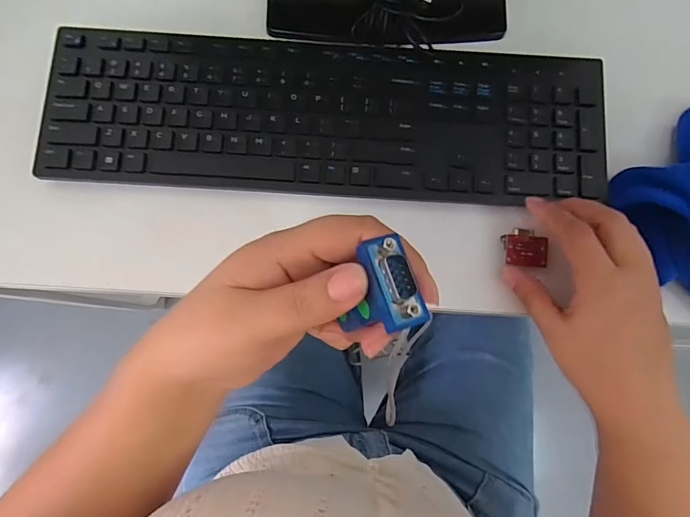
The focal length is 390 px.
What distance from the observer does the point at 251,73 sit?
1.007ft

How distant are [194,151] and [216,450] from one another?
1.113ft

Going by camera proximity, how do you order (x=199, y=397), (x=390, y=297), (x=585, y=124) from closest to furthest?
1. (x=390, y=297)
2. (x=199, y=397)
3. (x=585, y=124)

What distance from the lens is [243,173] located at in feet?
0.99

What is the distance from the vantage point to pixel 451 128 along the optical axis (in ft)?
1.00

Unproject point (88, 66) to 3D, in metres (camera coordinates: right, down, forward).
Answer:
(-0.200, -0.150, 0.305)

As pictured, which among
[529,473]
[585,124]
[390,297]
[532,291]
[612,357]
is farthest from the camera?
[529,473]

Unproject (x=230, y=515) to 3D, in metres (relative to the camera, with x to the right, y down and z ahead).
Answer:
(-0.057, 0.129, 0.195)

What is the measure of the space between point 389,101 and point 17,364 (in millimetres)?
1432

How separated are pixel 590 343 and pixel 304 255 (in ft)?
0.65

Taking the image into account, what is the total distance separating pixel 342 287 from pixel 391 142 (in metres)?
0.19

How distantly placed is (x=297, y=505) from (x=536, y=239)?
0.24 m

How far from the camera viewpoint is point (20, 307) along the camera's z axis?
1152 mm

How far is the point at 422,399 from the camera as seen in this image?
19.44 inches

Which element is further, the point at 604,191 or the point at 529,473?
the point at 529,473

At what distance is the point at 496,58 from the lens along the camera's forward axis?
314 mm

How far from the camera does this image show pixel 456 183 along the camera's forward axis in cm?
30.1

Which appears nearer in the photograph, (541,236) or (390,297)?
(390,297)

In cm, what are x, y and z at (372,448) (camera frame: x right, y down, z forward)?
(2.7, 19.1, 39.2)

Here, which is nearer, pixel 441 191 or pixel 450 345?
pixel 441 191

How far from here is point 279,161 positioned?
11.79 inches

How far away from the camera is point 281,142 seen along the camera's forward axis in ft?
0.98

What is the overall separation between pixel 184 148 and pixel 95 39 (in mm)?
117
